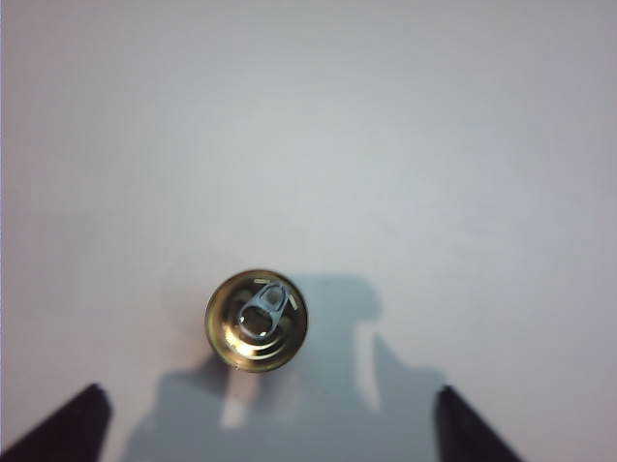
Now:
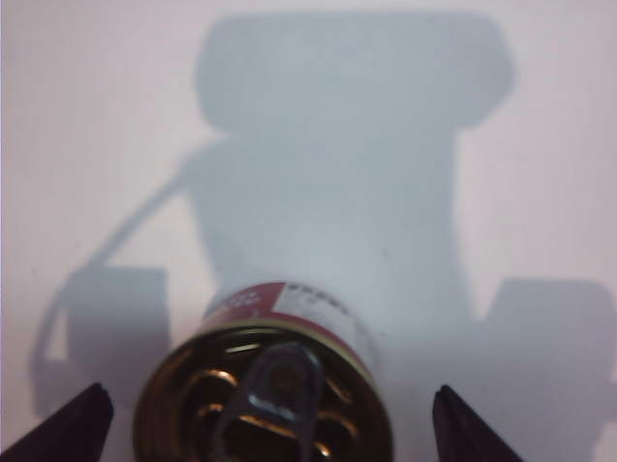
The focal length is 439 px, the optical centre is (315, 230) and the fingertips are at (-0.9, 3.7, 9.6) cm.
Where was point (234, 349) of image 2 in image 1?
[256, 280]
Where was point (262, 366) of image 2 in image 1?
[266, 290]
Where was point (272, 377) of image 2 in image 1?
[269, 294]
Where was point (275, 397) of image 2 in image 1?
[267, 302]
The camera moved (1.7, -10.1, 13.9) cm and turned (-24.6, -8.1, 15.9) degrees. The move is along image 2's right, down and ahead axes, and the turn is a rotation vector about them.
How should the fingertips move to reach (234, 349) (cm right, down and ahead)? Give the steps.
Match in image 1: (256, 280)
Lens distortion: small
Without the rotation = (256, 280) rotated by (24.6, 8.1, -15.9) degrees = (307, 95)
Disparity in y = 95 - 349 = -254 px
Pixels from centre = 95 - 230 = -135 px
Depth = (focal length * move down - pixels from centre * move ahead) / disparity = (439 * (-10.1) - (-135) * 13.9) / (-254) = (-4433.9 - (-1876.5)) / (-254) = -2557.4 / (-254) = 10.1 cm
Right of the camera = (x - centre x) * depth / focal length = (234 - 315) * 10.1 / 439 = -1.9 cm
Down from the camera = (y - centre y) * depth / focal length = (349 - 230) * 10.1 / 439 = 2.7 cm
Offset = (right, down, depth) - fingertips = (-1.9, 2.7, 10.1) - (-0.9, 3.7, 9.6) = (-1.0, -1.0, 0.5) cm
Is that point where the fingertips would close? maybe
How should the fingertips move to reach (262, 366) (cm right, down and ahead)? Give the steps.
Match in image 1: (266, 290)
Lens distortion: small
Without the rotation = (266, 290) rotated by (24.6, 8.1, -15.9) degrees = (320, 103)
Disparity in y = 103 - 366 = -263 px
Pixels from centre = 103 - 230 = -127 px
Depth = (focal length * move down - pixels from centre * move ahead) / disparity = (439 * (-10.1) - (-127) * 13.9) / (-263) = (-4433.9 - (-1765.3)) / (-263) = -2668.6 / (-263) = 10.1 cm
Right of the camera = (x - centre x) * depth / focal length = (262 - 315) * 10.1 / 439 = -1.2 cm
Down from the camera = (y - centre y) * depth / focal length = (366 - 230) * 10.1 / 439 = 3.1 cm
Offset = (right, down, depth) - fingertips = (-1.2, 3.1, 10.1) - (-0.9, 3.7, 9.6) = (-0.3, -0.6, 0.5) cm
Is that point where the fingertips would close? maybe
